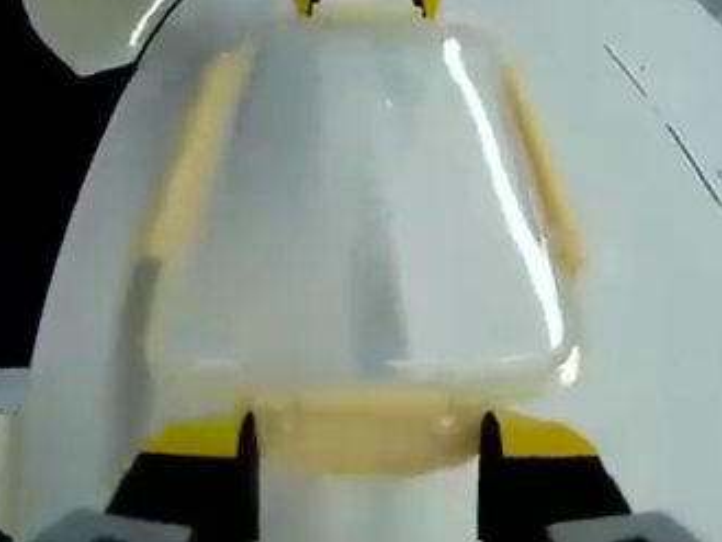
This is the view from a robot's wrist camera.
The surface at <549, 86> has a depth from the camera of 43 cm.
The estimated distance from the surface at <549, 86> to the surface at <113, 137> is 42 cm.
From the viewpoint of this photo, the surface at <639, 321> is 28 cm away.
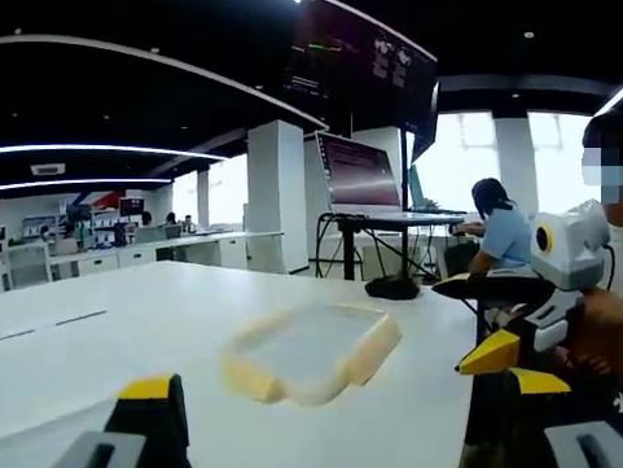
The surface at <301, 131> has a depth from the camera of 469 cm.
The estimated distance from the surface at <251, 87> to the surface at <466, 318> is 352 cm.
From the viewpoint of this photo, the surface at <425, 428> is 14 cm away.
